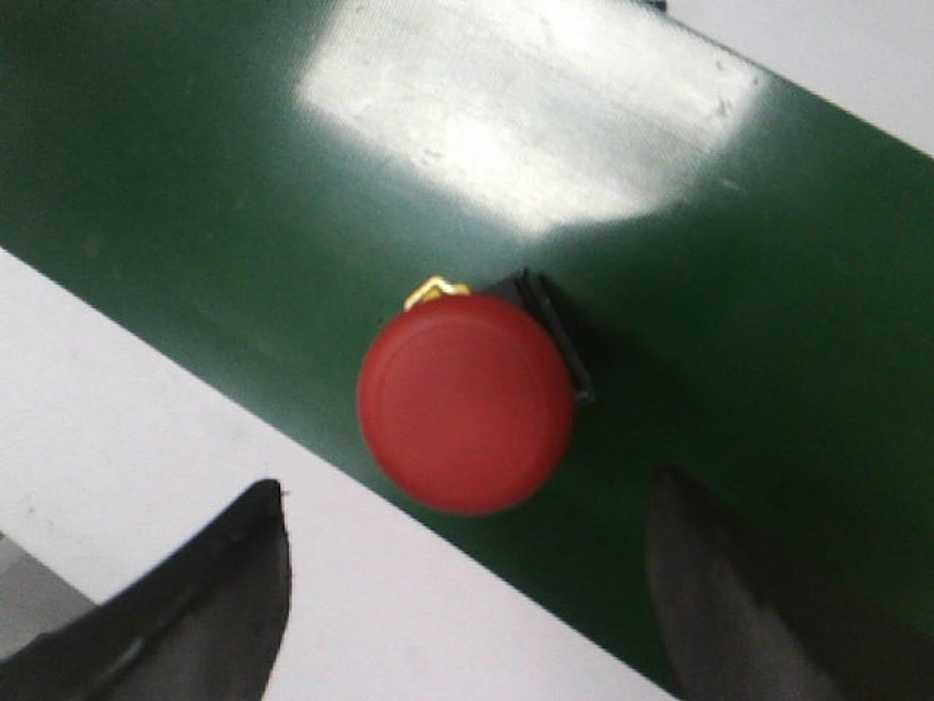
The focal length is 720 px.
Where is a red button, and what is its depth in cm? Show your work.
Position in the image: (464, 393)
Edge pixels: (465, 297), (465, 513)
Size in pixels = 513 - 297 = 216 px
Actual size ≈ 3.9 cm
Depth = focal length × actual size / size in pixels = 720 × 3.9 / 216 = 13.0 cm
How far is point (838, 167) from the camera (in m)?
0.175
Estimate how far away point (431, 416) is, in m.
0.129
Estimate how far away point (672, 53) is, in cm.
18.0
